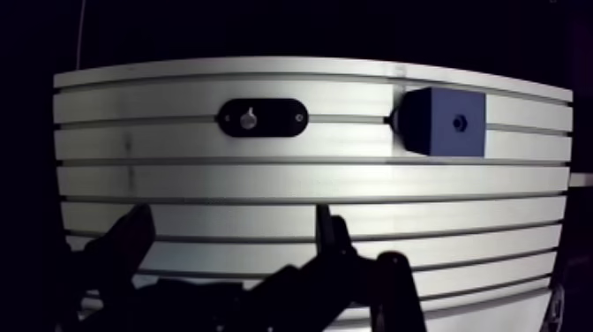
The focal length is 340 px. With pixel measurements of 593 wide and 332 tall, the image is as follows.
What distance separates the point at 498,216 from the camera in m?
0.43

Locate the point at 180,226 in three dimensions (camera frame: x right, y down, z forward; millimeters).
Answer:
(-142, 65, 409)

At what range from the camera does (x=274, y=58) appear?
38.4 cm

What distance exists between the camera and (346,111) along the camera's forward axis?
1.306ft

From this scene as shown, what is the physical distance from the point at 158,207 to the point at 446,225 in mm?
383

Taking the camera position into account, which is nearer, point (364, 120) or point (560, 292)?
point (364, 120)

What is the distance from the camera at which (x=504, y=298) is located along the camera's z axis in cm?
45.6

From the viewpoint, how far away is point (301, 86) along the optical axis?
39.1cm

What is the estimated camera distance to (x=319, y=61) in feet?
1.27

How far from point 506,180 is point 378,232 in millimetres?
214

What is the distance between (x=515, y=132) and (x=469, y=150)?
151 mm

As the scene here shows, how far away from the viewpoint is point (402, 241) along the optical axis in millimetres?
428

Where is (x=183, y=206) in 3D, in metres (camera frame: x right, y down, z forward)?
(-0.137, 0.039, 0.405)

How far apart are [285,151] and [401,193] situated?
0.16 metres

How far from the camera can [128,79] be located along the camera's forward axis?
0.38 metres

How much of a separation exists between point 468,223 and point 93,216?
20.51 inches

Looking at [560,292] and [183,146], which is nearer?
[183,146]

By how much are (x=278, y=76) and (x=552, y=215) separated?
0.49m

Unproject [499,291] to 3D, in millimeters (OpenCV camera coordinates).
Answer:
(339, 191, 455)

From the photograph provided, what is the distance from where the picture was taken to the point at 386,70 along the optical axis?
1.287 ft
